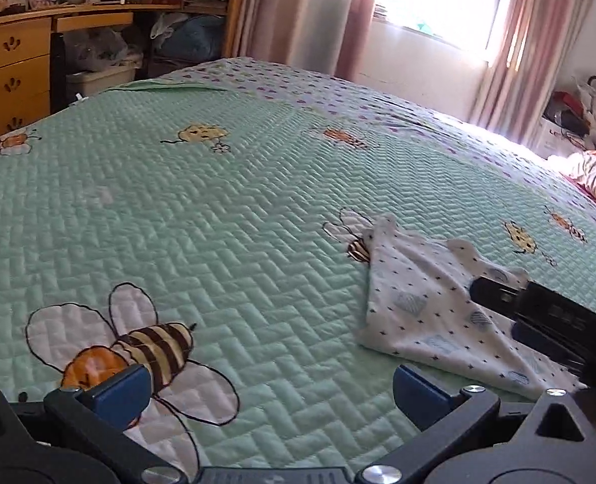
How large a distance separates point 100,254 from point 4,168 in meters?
0.263

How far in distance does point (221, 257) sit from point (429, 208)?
358 mm

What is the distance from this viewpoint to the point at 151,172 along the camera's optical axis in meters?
0.461

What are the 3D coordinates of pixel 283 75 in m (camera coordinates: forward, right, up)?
(1.304, -0.046, 0.618)

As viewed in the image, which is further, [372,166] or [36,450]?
[372,166]

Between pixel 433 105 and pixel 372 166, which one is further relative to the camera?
pixel 433 105

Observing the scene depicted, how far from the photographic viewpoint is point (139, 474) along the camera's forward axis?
2.23 inches

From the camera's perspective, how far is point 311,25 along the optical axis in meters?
2.038

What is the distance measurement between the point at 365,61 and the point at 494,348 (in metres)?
2.311

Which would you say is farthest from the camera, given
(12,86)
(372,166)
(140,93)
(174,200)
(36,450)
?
(12,86)

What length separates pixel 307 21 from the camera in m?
2.013

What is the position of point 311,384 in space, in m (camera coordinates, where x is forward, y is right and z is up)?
(0.250, 0.010, -0.099)

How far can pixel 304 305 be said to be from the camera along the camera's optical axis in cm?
31.8

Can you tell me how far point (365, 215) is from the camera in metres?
0.493

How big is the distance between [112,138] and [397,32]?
2201mm

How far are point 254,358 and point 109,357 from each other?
0.103 metres

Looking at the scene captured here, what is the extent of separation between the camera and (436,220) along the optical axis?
1.747ft

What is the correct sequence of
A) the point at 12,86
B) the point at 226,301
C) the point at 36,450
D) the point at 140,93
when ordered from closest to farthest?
the point at 36,450, the point at 226,301, the point at 140,93, the point at 12,86

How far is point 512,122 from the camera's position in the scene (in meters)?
2.151

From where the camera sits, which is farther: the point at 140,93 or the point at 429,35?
the point at 429,35

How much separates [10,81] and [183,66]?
115.4cm

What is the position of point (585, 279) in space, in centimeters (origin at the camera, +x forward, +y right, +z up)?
(52.6, 51.6, -5.2)

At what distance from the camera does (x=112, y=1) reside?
1442 millimetres
